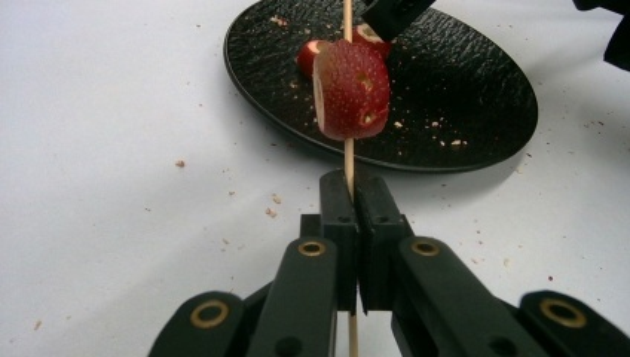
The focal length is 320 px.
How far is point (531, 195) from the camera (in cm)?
18.4
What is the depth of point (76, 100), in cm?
18.3
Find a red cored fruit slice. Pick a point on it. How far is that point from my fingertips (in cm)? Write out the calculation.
Where the fingertips would meet: pixel (344, 197), depth ≈ 11.2 cm
Red cored fruit slice: pixel (351, 78), depth ≈ 7.5 cm
Ahead = object depth - fingertip depth = 7.5 - 11.2 = -3.7 cm
Right of the fingertips ≈ -0.2 cm
Down from the fingertips ≈ -3.0 cm
Straight-line distance = √(ahead² + right² + down²) = √((-3.7)² + (-0.2)² + (-3.0)²) = 4.8 cm
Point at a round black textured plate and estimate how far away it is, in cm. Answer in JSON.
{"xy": [462, 104], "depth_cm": 21.2}
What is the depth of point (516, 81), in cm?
22.4
